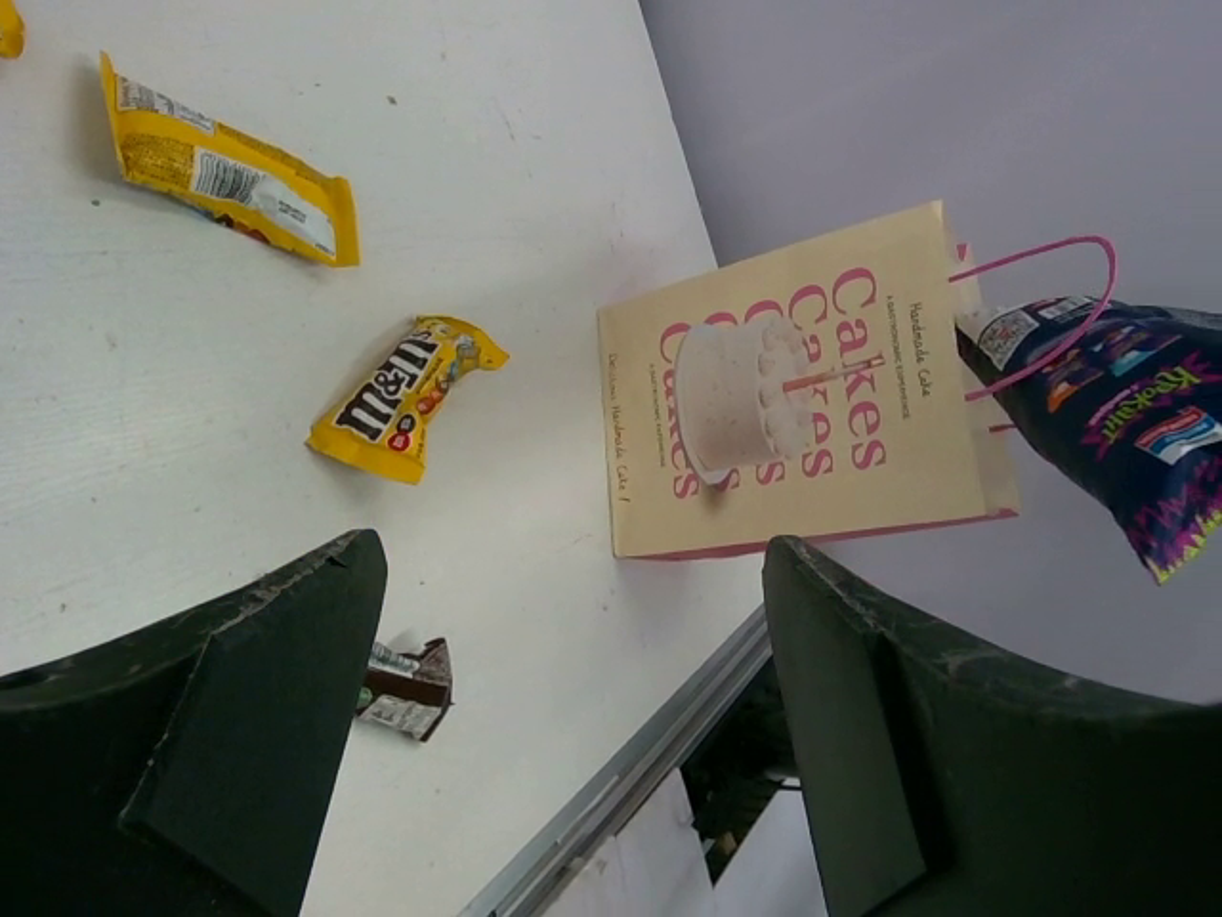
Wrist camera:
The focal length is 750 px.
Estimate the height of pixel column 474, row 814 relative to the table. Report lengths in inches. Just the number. 0.0
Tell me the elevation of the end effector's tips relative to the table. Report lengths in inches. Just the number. 10.6
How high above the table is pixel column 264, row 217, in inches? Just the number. 0.6
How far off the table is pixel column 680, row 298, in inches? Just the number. 3.1
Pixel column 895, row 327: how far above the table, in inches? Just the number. 9.2
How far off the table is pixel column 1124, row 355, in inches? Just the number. 13.7
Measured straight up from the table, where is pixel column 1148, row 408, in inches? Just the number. 14.0
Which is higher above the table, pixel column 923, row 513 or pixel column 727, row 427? pixel column 923, row 513
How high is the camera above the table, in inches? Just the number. 14.5
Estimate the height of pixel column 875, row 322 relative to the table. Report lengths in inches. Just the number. 8.7
